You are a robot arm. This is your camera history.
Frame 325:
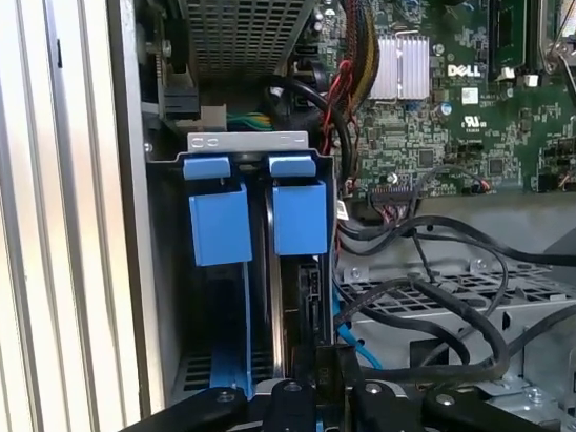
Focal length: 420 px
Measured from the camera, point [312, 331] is 16.8 centimeters away.
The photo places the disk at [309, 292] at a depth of 16.6 centimeters.
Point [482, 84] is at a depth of 31.3 centimeters.
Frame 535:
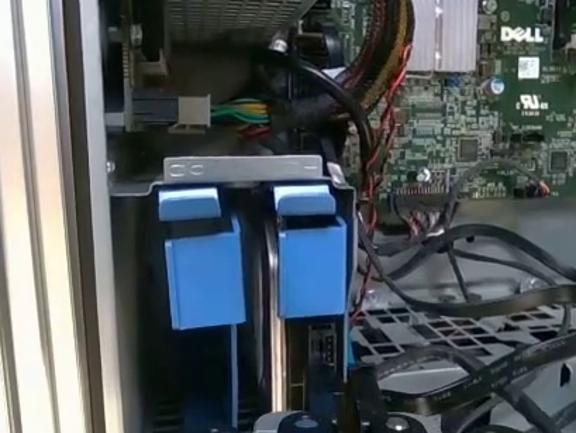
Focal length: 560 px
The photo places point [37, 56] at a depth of 28.5 centimeters.
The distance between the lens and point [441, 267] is 32.8 centimeters.
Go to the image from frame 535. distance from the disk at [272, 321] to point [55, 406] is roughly 19.9 centimeters
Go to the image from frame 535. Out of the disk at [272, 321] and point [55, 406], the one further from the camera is point [55, 406].
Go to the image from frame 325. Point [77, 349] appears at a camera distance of 29.3 centimeters.
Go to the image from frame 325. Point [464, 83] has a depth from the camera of 31.0 centimeters.
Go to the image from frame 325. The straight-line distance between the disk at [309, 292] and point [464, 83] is 22.8 centimeters.
